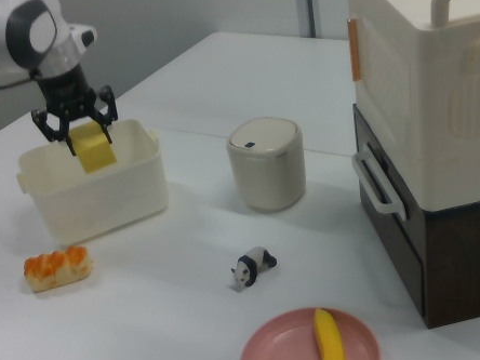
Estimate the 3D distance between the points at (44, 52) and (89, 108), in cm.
18.9
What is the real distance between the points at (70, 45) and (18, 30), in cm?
14.2
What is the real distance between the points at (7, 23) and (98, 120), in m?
0.286
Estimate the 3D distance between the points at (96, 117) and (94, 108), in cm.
2.5
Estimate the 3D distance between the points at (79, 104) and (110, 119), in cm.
6.6
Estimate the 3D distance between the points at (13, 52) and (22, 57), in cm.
1.5
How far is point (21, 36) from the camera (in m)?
0.915
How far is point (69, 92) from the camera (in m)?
1.085
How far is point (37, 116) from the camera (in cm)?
111.6
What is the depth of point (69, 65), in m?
1.058
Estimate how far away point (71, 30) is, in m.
1.080
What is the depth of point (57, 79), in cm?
106.7
